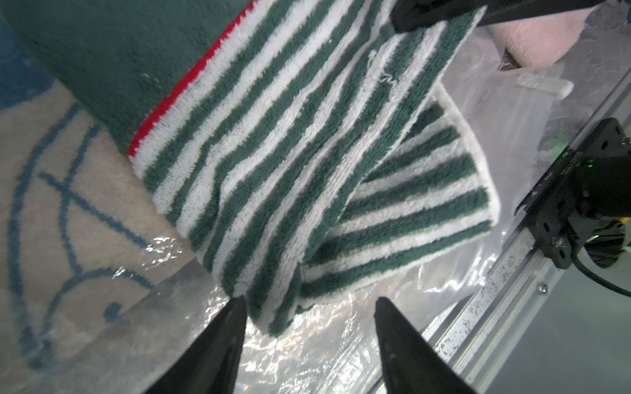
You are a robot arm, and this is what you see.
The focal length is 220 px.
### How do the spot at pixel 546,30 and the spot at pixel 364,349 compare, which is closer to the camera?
the spot at pixel 364,349

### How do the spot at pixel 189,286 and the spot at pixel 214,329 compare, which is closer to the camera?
the spot at pixel 214,329

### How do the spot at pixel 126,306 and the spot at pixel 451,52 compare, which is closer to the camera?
the spot at pixel 451,52

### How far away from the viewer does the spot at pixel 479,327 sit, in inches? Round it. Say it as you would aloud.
nine inches

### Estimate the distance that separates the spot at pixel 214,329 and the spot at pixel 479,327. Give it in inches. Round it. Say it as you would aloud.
ten inches

